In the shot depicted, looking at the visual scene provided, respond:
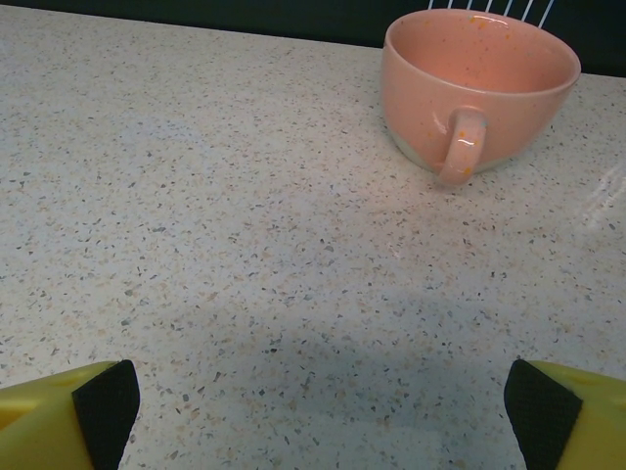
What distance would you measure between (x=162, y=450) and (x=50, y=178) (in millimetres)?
195

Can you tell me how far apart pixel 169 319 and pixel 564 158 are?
303 millimetres

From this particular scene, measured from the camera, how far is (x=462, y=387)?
0.175 m

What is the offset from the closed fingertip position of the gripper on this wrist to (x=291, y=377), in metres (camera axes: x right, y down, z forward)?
(-0.012, 0.028, 0.081)

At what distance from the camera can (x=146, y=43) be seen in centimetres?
38.3

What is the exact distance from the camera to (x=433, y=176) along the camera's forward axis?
0.271 m

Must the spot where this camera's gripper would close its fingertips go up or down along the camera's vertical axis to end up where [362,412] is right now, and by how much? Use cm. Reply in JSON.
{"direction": "down", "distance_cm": 4.1}

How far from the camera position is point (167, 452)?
15.2cm

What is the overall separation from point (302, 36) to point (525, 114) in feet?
0.945

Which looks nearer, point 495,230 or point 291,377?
point 291,377

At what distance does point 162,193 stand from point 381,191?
0.472 ft

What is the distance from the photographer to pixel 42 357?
0.174 meters

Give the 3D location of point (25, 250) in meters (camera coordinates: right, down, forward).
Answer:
(-0.162, 0.006, 0.212)

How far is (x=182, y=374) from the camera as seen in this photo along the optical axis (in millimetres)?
172

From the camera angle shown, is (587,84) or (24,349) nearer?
(24,349)

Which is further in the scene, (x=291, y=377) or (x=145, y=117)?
(x=145, y=117)

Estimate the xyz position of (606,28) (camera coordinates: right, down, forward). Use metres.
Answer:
(0.284, -0.204, 0.369)

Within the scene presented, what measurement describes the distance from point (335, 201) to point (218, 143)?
102 millimetres

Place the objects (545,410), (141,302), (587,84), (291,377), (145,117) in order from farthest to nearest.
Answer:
(587,84) → (145,117) → (141,302) → (291,377) → (545,410)

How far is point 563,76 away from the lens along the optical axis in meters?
0.223

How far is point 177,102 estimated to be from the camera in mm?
317

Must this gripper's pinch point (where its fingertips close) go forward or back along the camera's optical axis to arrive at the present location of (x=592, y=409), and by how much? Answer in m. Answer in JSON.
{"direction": "back", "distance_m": 0.028}

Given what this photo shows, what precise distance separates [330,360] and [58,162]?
229 millimetres

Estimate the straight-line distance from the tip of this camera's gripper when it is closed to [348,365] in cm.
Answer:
9.1

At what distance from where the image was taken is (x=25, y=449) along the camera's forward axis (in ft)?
0.198

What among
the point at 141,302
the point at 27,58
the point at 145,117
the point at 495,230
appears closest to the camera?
the point at 141,302

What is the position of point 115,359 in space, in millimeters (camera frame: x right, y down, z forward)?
(-91, 56, 175)
